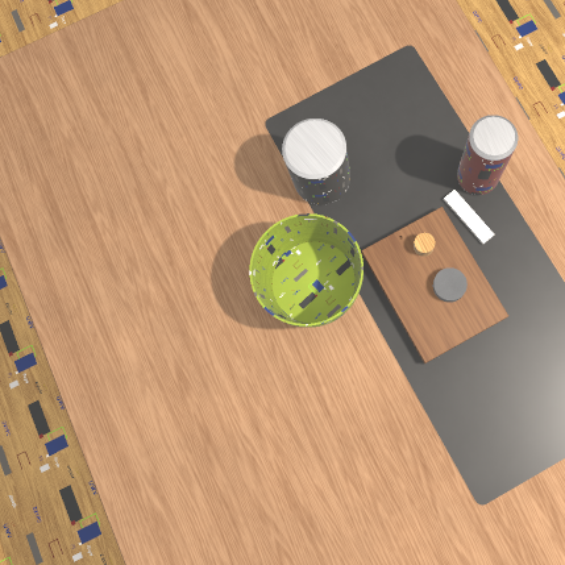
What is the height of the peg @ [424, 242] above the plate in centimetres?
about 2.0 cm
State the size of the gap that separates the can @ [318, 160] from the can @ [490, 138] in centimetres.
about 13.6 cm
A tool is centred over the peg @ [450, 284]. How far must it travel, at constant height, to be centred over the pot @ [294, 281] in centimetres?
about 16.7 cm
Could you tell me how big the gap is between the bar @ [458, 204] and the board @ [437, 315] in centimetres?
about 1.1 cm
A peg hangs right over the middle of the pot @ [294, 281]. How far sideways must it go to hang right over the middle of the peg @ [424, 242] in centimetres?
about 14.3 cm
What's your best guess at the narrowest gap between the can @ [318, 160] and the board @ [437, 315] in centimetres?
about 7.6 cm
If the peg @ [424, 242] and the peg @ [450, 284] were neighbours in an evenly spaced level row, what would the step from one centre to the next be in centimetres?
about 5.8 cm
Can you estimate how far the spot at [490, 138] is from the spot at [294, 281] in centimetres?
about 29.5 cm
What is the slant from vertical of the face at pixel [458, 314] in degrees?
about 90°
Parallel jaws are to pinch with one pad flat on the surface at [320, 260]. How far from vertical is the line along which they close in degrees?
about 0°
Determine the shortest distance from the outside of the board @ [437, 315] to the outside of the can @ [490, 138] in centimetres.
about 3.9 cm
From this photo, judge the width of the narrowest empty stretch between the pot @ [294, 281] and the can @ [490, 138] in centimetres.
about 15.8 cm
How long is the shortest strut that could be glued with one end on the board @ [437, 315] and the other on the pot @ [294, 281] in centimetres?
about 1.3 cm
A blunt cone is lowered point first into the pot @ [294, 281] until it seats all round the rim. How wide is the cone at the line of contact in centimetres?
about 12.5 cm
